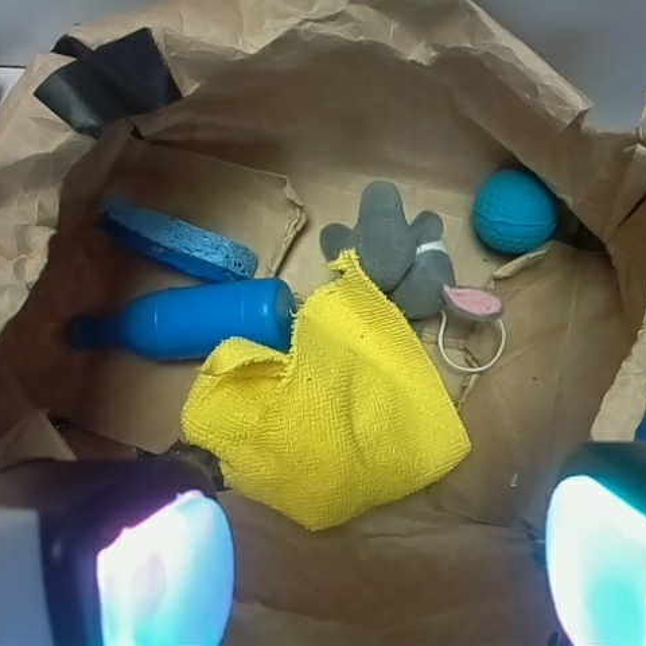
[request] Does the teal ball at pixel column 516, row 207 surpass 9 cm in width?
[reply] no
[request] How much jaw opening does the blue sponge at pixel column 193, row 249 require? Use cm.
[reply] Somewhere near 2.0 cm.
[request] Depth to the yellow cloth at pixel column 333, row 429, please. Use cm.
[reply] Looks like 17.1 cm.
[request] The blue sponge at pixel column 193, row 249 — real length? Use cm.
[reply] Somewhere around 7.5 cm.
